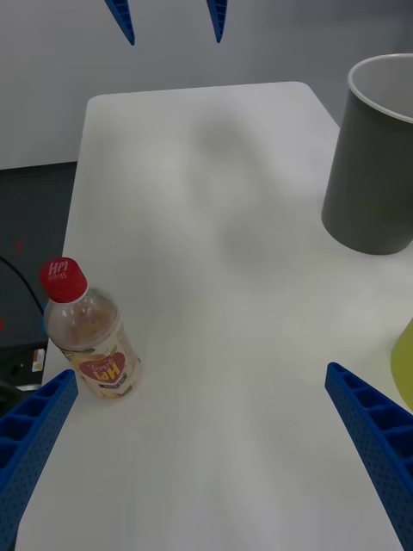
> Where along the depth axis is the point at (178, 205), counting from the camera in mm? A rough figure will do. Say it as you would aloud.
Six hundred twenty-seven millimetres
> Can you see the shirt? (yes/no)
No
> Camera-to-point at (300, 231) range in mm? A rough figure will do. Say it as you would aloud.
Five hundred eighty-four millimetres
